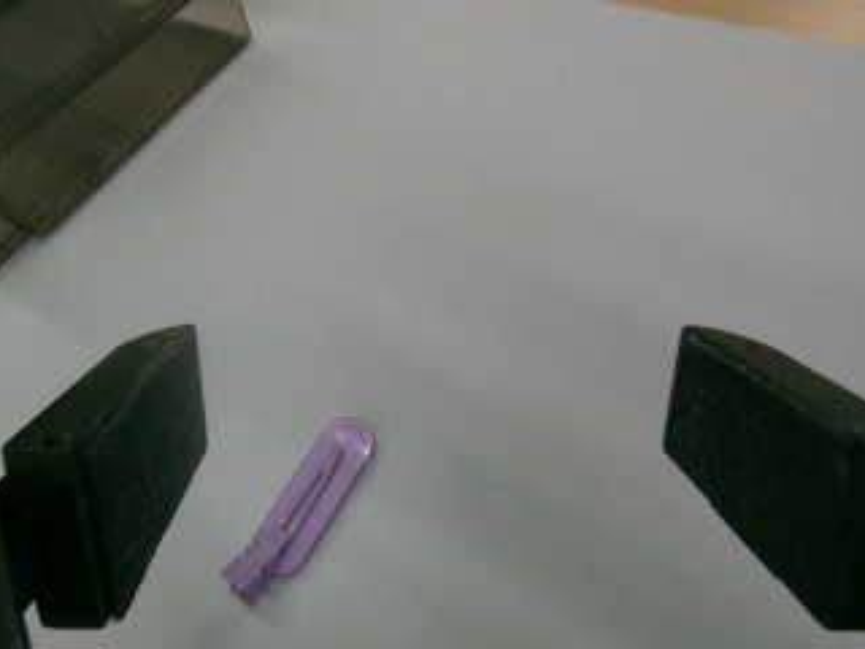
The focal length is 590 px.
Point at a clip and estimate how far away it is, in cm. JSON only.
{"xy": [301, 517], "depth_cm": 15.2}
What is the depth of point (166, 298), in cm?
20.0
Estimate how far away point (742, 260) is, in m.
0.179
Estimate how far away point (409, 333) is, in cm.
18.1
